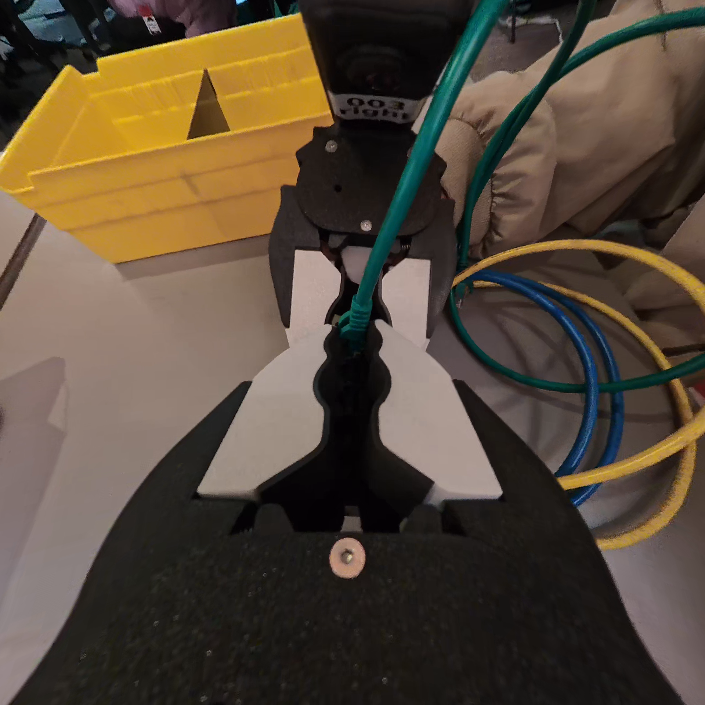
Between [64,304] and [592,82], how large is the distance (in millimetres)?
486

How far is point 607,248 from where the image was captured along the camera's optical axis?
0.173 meters

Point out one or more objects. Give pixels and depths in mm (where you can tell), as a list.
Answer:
- blue cord (587, 366)
- green ethernet cord (397, 213)
- grey table (133, 343): 270 mm
- yellow bin (160, 152): 224 mm
- yellow cord (684, 403)
- tan padded sleeve (553, 152): 204 mm

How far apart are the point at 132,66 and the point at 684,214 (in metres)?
0.569

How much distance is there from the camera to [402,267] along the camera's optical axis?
0.151m

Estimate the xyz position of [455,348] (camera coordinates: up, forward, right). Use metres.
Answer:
(0.003, 0.233, 0.081)

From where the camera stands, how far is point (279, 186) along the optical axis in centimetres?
26.7

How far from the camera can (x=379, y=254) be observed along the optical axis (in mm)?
103

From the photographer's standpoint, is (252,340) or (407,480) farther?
(252,340)

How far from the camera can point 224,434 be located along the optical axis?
0.247 feet

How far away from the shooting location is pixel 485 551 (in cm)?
5.0

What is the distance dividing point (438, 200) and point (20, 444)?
0.353 metres

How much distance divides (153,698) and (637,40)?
1.181 ft

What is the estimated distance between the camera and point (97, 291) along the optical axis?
1.003 ft

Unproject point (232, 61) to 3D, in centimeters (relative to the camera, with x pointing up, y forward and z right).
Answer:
(32.7, 33.1, -13.4)

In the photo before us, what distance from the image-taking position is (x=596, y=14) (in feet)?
5.038

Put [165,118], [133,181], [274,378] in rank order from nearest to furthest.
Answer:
[274,378] < [133,181] < [165,118]

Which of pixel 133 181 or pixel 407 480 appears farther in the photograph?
pixel 133 181
